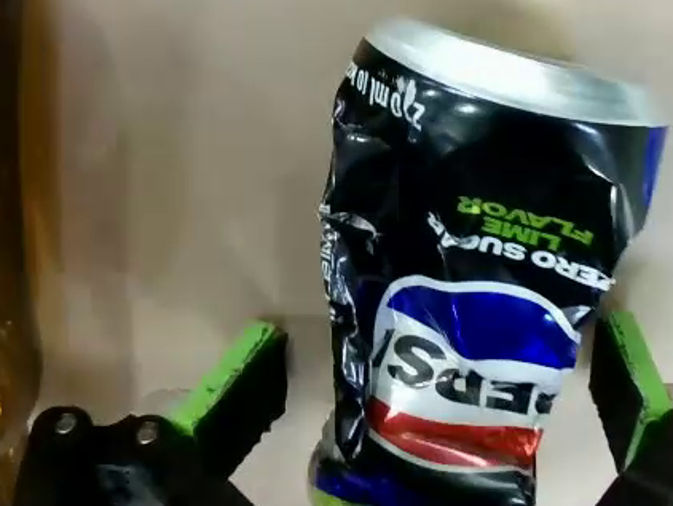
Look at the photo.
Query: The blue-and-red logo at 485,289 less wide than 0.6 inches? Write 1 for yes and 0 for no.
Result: 0
